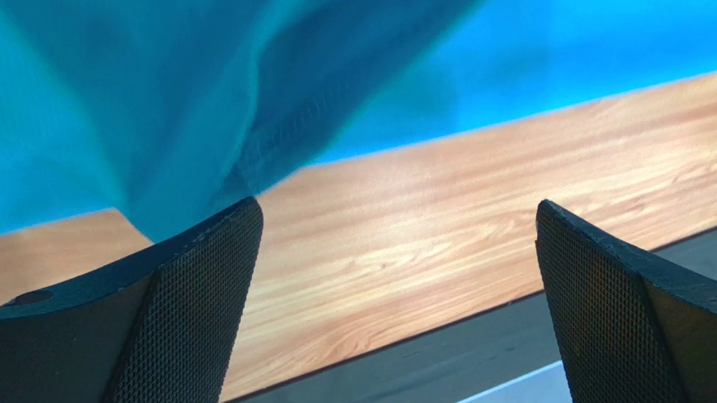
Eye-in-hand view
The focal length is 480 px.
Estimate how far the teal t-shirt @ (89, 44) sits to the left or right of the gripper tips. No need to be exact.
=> 8 centimetres to the left.
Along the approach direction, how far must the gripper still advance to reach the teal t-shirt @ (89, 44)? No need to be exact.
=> 2 centimetres.
